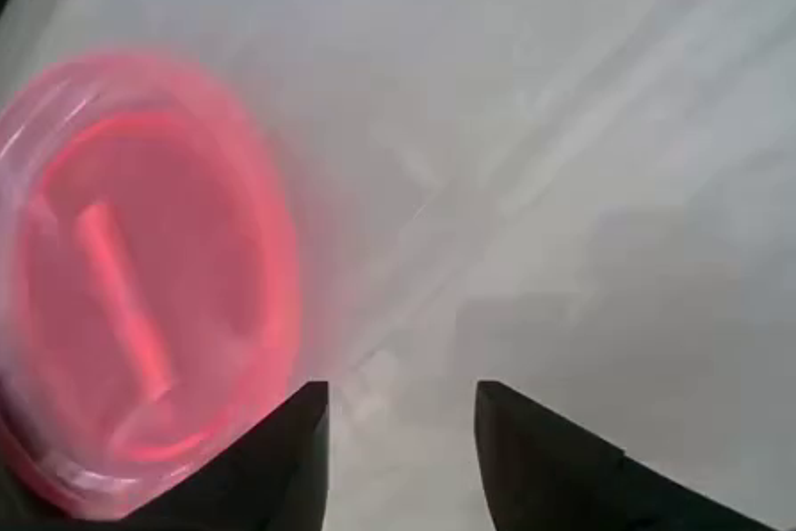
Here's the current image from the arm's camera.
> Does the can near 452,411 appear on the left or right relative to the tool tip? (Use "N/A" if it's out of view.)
N/A
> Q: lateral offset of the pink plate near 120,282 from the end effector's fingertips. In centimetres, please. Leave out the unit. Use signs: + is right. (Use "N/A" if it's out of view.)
-9.1
